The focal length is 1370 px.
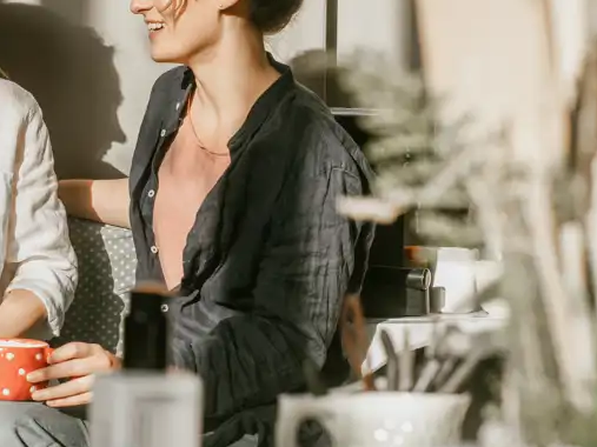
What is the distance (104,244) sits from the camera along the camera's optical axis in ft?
8.07

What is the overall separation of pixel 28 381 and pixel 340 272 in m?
0.55

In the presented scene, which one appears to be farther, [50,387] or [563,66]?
[50,387]

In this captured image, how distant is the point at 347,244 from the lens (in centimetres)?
219

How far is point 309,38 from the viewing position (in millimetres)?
2726

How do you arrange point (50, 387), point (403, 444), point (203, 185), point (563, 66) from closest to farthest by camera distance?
point (563, 66), point (403, 444), point (50, 387), point (203, 185)

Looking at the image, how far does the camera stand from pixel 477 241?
935 millimetres

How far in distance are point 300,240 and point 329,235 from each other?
46mm

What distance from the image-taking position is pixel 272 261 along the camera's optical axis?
2.17 metres

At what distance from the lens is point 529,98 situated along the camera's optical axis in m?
0.90

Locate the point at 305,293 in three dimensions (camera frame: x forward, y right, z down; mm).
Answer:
(2149, 10, 109)

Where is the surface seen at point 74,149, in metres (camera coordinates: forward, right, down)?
(2.66, -0.44, -0.14)

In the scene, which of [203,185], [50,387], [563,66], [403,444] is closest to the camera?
[563,66]

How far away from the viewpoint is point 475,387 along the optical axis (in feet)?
4.80

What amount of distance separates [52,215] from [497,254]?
1460 mm

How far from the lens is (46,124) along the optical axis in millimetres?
2658

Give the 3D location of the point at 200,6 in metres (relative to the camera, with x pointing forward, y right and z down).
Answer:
(2.38, -0.17, -0.38)

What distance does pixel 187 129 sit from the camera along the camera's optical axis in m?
2.41

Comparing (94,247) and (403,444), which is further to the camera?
(94,247)

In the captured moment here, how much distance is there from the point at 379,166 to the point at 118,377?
5.16 feet

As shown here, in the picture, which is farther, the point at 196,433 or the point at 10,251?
the point at 10,251

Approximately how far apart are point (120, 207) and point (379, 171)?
477 mm

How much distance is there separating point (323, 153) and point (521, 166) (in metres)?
1.35
